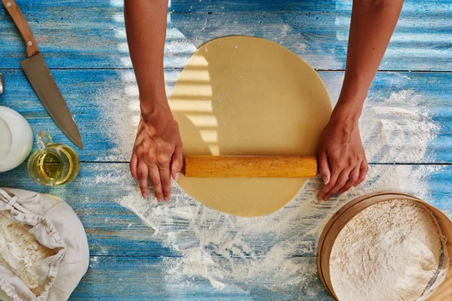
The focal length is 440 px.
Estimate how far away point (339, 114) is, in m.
0.78
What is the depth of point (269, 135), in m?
0.81
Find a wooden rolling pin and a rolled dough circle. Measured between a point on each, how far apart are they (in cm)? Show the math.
Wooden rolling pin: pixel (249, 167), depth ≈ 75.9 cm
Rolled dough circle: pixel (248, 117), depth ≈ 80.8 cm
Offset in the image plane ≈ 9.0 cm
Depth offset = 80.8 - 75.9 = 4.9 cm
Total distance = sqrt(offset in the image plane^2 + depth offset^2) = sqrt(9.0^2 + 4.9^2) = 10.2 cm
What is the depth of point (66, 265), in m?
0.76
